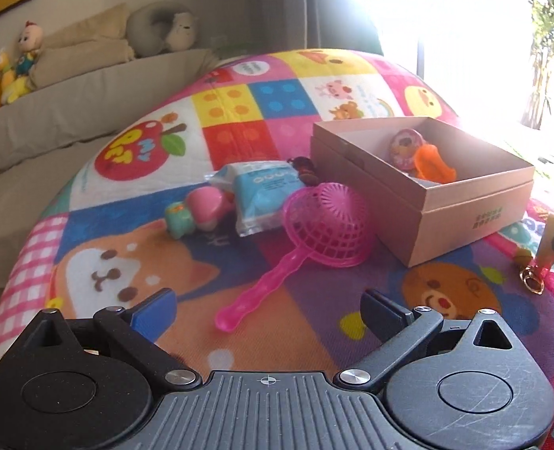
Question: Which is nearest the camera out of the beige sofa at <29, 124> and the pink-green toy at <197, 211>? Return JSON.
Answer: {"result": "pink-green toy"}

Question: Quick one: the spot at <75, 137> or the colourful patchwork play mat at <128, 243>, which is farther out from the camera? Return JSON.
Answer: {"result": "spot at <75, 137>"}

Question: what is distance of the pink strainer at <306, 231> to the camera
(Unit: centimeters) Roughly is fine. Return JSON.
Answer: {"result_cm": 23}

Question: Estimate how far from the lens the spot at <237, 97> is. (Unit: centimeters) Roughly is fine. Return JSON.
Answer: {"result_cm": 46}

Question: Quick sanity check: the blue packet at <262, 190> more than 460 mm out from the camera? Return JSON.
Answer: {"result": false}

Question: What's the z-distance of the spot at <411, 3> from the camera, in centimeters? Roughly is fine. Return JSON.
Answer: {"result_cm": 203}

